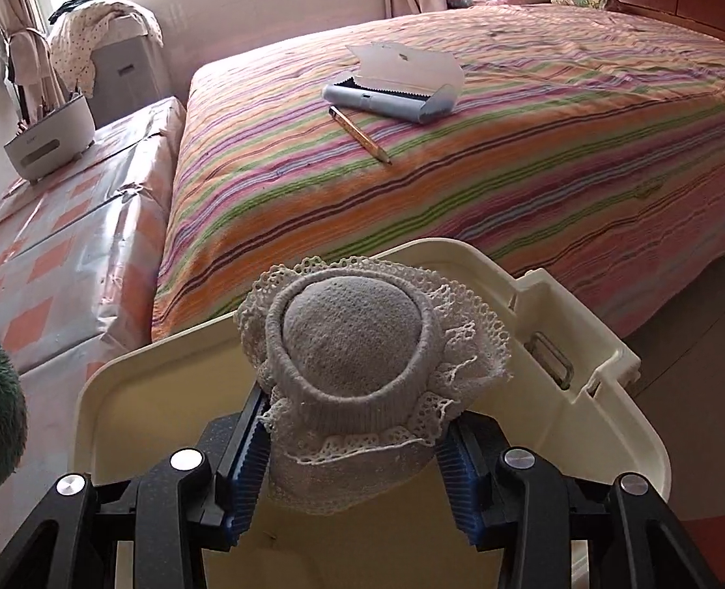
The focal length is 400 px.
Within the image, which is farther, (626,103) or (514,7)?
(514,7)

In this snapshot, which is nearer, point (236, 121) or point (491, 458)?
point (491, 458)

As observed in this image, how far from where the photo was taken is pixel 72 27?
1.25 meters

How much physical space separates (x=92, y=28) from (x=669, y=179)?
2273 millimetres

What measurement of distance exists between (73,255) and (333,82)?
15.69 inches

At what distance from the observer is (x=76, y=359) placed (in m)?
0.19

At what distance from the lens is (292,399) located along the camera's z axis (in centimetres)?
9.3

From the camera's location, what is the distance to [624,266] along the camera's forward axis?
0.43 metres

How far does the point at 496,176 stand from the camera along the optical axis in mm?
298

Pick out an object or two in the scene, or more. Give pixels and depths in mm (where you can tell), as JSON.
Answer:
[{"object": "cream plastic bin", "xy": [626, 445], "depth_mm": 115}, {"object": "grey knitted lace-trimmed cap", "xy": [353, 353]}]

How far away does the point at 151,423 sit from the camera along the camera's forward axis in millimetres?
185

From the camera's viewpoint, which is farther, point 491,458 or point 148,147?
point 148,147

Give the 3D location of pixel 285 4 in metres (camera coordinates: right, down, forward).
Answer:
(-0.481, -1.874, 2.064)

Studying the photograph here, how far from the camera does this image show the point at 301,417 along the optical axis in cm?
9.1

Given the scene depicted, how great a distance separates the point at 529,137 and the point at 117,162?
549 millimetres

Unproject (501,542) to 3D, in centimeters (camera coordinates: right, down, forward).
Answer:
(2.7, 4.8, 6.4)

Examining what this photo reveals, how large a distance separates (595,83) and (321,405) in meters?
0.51

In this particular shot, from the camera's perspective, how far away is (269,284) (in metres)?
0.12
